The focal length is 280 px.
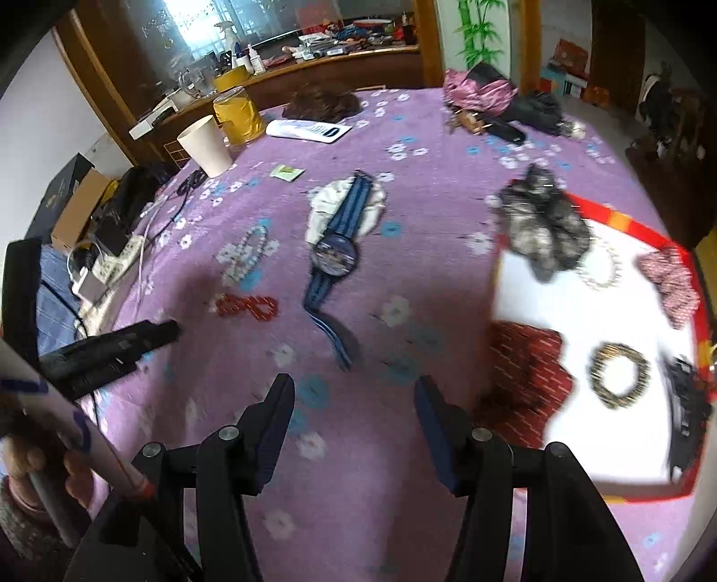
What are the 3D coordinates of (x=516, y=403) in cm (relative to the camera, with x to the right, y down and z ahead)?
(9.5, 5.5, 13.5)

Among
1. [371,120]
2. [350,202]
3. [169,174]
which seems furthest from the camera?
[169,174]

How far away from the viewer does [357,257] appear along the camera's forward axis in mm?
243

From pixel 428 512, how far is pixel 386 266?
0.654ft

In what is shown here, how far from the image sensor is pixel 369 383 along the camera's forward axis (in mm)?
195

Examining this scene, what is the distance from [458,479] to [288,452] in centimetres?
15.5

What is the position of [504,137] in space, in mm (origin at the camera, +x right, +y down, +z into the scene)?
(219, -250, 299)

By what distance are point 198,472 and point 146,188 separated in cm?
131.7

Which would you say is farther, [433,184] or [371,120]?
[371,120]

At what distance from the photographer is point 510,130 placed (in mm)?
292

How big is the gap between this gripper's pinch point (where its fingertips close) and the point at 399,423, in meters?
0.07

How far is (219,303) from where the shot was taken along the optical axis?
0.26 m

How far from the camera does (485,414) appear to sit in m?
0.14

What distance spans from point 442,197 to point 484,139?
0.16 metres

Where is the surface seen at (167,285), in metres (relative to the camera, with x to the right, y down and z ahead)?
(-0.240, -0.030, 0.296)

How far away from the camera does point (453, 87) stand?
0.32 meters

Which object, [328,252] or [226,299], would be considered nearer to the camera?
[328,252]

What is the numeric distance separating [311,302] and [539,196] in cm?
21.6

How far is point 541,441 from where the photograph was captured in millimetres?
117

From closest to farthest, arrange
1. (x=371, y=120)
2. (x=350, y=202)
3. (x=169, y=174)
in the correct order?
(x=350, y=202)
(x=371, y=120)
(x=169, y=174)

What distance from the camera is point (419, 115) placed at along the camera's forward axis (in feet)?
1.20

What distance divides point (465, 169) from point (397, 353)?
24.2cm

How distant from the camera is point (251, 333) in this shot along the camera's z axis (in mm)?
235

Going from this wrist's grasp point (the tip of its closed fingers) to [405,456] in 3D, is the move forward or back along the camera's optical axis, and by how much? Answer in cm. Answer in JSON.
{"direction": "forward", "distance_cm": 3.5}

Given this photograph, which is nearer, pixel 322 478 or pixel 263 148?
pixel 322 478

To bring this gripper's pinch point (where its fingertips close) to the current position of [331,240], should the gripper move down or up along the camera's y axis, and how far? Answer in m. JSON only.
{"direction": "up", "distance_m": 0.095}

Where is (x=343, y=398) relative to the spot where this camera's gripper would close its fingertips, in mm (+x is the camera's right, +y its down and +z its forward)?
(-9, 29, 64)
